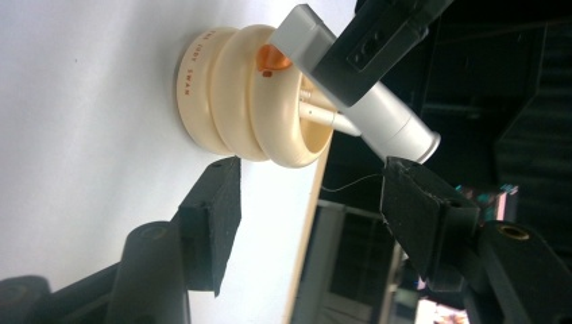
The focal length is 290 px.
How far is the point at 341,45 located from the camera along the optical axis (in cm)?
11.0

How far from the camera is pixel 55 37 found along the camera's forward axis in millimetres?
146

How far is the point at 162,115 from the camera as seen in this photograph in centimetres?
20.9

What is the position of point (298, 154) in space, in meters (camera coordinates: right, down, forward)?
(0.009, -0.005, 0.196)

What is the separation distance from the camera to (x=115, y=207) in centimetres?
18.7

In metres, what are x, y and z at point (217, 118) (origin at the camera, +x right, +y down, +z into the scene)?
(-0.045, -0.029, 0.196)

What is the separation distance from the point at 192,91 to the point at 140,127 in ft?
0.14

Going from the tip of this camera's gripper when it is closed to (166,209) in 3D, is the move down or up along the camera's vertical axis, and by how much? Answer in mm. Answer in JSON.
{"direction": "down", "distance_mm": 31}

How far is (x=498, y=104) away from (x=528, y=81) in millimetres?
217

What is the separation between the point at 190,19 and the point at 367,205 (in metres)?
1.58

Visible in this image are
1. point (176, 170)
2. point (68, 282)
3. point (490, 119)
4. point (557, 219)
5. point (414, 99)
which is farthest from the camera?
point (557, 219)

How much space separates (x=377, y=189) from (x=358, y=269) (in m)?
0.45

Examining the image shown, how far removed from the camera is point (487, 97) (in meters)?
1.53

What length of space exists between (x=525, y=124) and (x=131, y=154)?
266.7 cm

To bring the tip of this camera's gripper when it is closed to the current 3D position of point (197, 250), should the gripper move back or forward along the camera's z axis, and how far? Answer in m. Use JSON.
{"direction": "back", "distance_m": 0.044}

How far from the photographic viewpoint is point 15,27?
133mm

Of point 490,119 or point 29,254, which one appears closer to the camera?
point 29,254

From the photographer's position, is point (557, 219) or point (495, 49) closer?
point (495, 49)

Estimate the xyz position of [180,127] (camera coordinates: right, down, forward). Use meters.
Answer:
(-0.081, -0.026, 0.224)

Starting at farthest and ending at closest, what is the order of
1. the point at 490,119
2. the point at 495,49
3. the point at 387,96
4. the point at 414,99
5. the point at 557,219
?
the point at 557,219 > the point at 490,119 > the point at 495,49 > the point at 414,99 > the point at 387,96

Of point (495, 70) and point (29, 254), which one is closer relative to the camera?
point (29, 254)

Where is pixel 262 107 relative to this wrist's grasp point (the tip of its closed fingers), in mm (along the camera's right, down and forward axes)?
(-23, -39, 62)

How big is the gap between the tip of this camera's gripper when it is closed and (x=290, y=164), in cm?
9.1

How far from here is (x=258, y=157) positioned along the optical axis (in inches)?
8.42

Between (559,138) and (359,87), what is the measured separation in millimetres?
2692

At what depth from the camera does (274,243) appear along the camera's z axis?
15.65 inches

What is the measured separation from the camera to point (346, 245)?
166.2 cm
